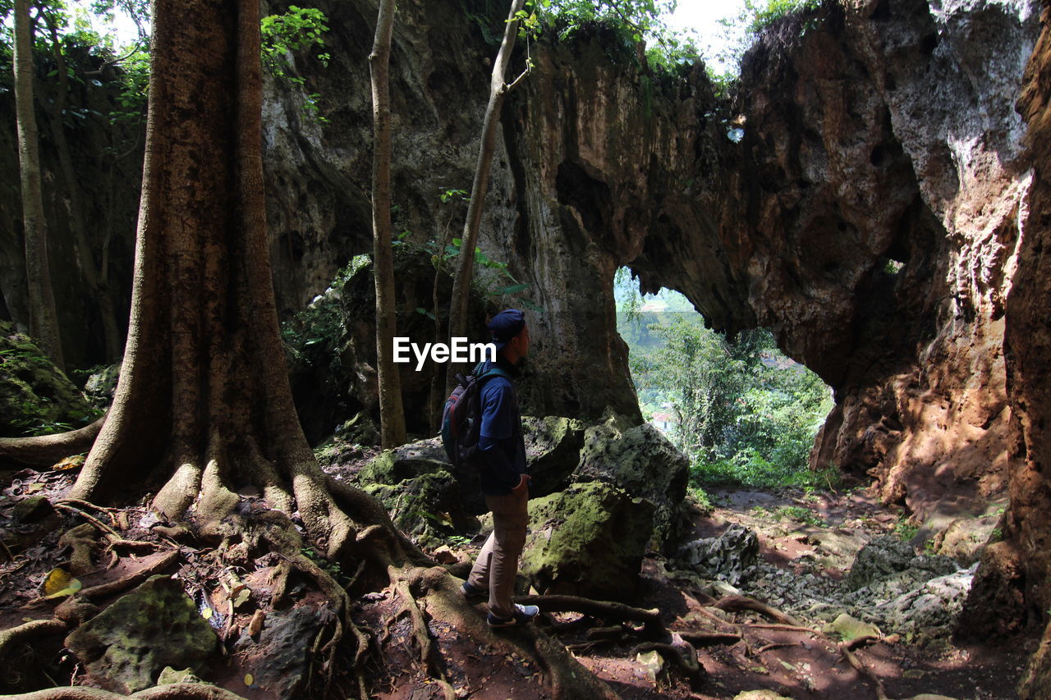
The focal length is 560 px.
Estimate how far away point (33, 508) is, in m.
2.908
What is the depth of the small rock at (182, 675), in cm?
213.5
